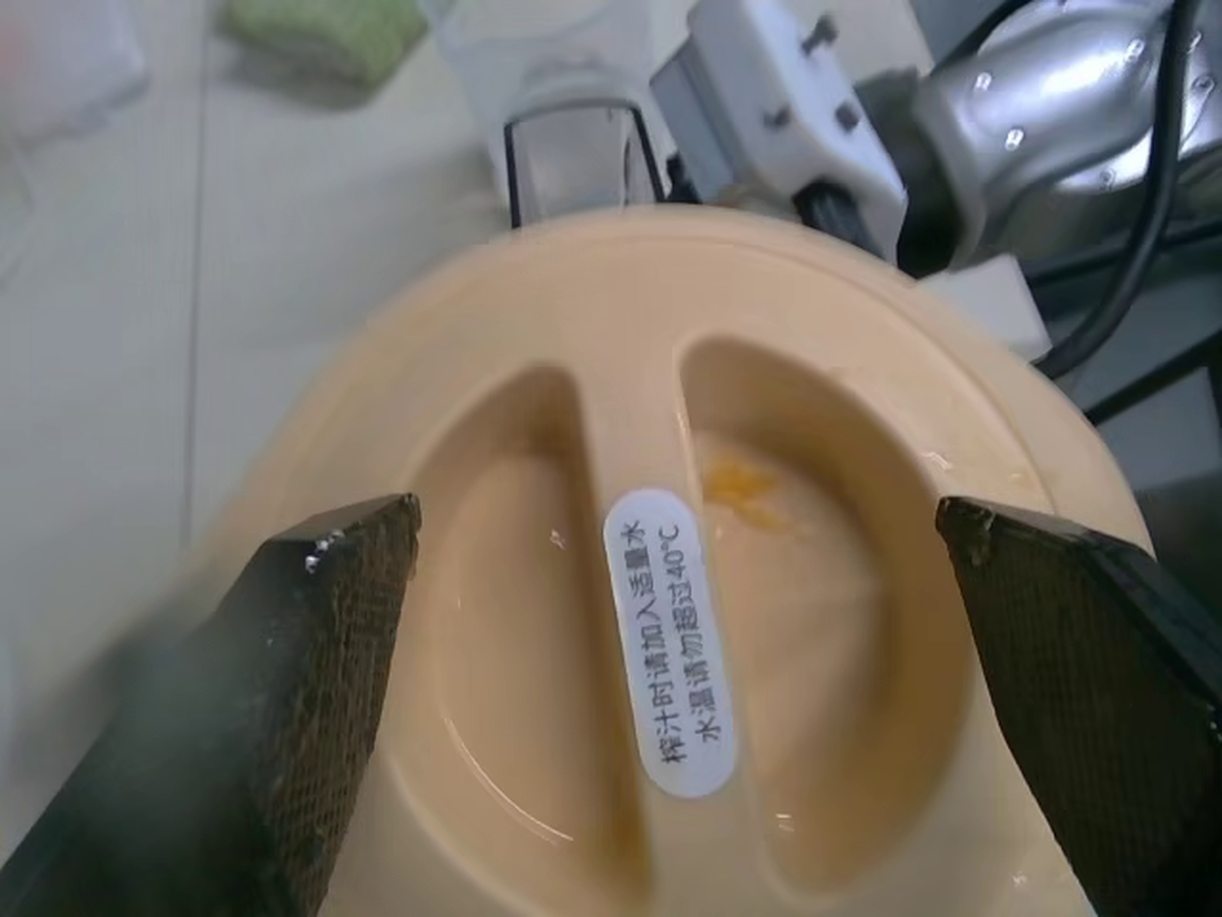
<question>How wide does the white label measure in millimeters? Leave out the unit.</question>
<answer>12</answer>
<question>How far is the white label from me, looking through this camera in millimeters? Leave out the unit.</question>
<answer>100</answer>
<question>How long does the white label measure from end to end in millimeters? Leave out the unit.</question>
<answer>38</answer>
